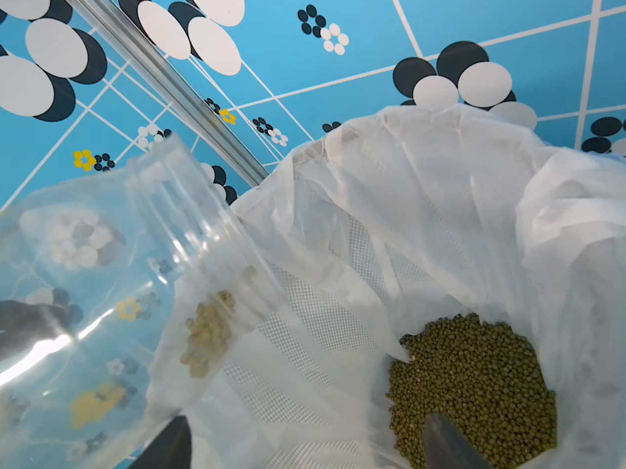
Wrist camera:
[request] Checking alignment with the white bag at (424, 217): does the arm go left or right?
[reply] In this image, the white bag sits on the gripper's right.
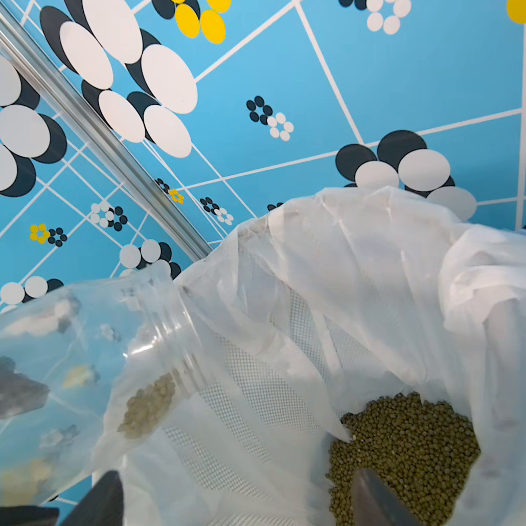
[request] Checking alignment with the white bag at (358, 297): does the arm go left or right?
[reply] In this image, the white bag sits on the gripper's right.
